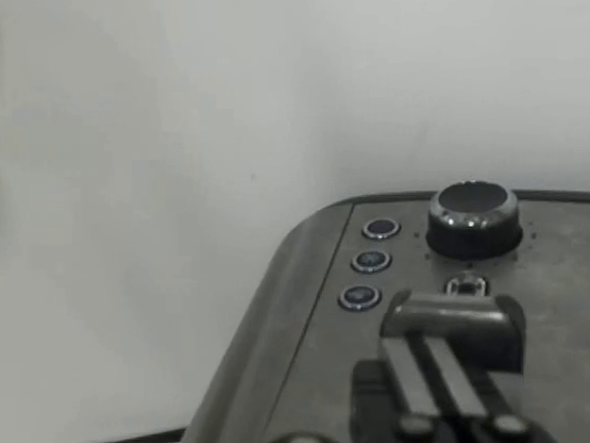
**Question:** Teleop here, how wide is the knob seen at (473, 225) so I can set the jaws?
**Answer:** ~2.6cm

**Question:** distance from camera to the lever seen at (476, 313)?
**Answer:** ~18.3cm

